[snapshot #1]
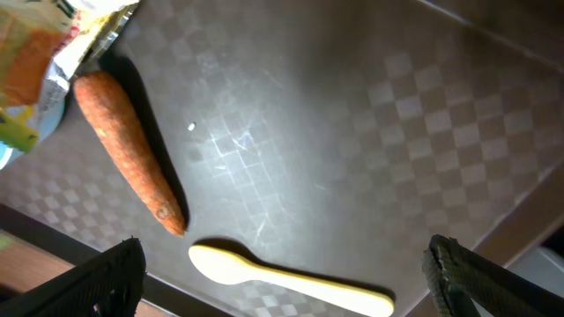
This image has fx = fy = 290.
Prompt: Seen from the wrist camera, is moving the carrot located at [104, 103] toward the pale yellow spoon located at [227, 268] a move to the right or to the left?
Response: Right

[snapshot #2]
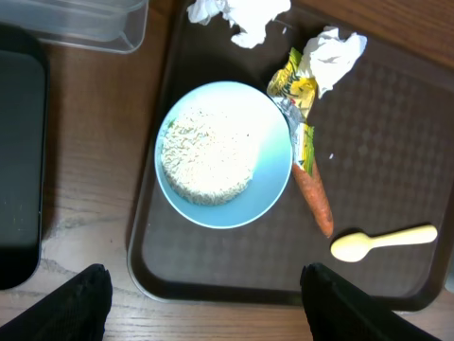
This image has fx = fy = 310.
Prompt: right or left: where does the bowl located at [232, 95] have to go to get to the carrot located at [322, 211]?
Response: Right

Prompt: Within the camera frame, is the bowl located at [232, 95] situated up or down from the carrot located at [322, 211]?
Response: Up

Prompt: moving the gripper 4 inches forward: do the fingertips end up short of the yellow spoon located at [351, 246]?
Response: Yes

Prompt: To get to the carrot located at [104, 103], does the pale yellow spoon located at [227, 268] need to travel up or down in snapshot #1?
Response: Up

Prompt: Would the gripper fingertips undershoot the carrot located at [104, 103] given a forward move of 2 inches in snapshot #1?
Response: Yes

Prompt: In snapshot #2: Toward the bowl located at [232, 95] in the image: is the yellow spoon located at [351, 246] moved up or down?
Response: Up

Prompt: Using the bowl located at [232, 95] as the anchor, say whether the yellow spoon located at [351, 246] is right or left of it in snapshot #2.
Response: Right

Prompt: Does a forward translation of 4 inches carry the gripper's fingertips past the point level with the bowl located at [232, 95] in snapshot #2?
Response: No

